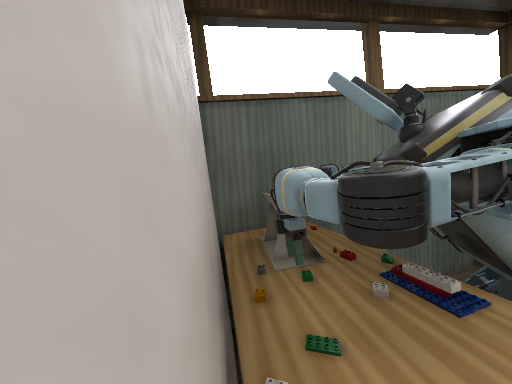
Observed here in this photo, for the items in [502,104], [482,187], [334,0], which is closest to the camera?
[482,187]

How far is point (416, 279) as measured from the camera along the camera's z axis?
1.648ft

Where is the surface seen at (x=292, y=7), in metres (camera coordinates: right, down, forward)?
(0.253, -1.280, 1.323)

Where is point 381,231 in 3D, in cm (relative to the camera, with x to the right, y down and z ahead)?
(14.5, 4.6, 22.0)

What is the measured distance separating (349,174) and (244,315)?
43.6 cm

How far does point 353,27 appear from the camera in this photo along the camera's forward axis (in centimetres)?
169.2

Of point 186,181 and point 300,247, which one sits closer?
point 186,181

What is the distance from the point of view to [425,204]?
0.218 metres

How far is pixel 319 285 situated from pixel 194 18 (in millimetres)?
1663

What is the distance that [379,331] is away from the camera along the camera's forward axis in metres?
0.387

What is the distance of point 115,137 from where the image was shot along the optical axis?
0.230 feet

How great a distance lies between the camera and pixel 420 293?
471mm

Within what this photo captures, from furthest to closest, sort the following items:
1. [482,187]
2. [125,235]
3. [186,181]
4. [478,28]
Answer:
[478,28], [482,187], [186,181], [125,235]

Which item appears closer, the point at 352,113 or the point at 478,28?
the point at 352,113

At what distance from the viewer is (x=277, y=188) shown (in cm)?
43.8

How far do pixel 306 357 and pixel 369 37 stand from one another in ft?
6.896

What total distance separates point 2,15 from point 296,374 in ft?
1.522

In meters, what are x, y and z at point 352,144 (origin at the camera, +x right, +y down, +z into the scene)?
(0.753, -0.371, 1.489)

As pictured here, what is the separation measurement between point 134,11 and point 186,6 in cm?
153.6

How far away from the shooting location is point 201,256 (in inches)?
10.57

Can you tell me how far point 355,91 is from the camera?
55.3 cm

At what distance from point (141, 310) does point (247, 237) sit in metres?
1.100
